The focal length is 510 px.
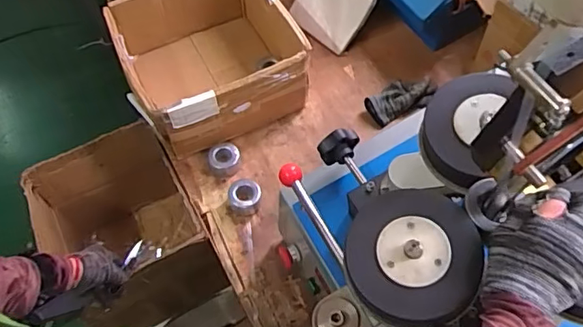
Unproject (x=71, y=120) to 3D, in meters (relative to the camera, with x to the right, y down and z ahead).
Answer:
(-0.871, -0.172, 2.029)

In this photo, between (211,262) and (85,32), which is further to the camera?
(85,32)

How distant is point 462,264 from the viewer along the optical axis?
1.604ft

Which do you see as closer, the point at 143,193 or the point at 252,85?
the point at 252,85

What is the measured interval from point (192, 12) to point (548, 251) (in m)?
0.927

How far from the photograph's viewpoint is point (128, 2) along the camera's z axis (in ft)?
3.414

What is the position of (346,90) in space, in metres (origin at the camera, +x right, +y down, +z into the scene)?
(0.121, -0.160, 1.131)

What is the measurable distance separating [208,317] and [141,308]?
0.259m

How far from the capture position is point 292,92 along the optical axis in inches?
40.68

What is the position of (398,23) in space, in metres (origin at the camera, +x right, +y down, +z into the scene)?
(0.248, -0.325, 1.186)

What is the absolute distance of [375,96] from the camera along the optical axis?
3.533 ft

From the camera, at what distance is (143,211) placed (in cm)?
130.6

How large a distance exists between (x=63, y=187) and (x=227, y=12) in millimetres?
535

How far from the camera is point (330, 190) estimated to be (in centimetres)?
78.8

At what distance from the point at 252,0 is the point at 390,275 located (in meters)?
0.804

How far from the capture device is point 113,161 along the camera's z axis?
112.1cm

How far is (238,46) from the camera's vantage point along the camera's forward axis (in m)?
1.205

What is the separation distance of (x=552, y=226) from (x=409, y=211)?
0.132 meters

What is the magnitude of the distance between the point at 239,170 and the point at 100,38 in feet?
4.233

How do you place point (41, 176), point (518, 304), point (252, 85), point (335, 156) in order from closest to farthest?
point (518, 304) < point (335, 156) < point (252, 85) < point (41, 176)

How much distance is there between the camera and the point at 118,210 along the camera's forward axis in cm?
128.0

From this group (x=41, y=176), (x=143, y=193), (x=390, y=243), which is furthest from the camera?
(x=143, y=193)
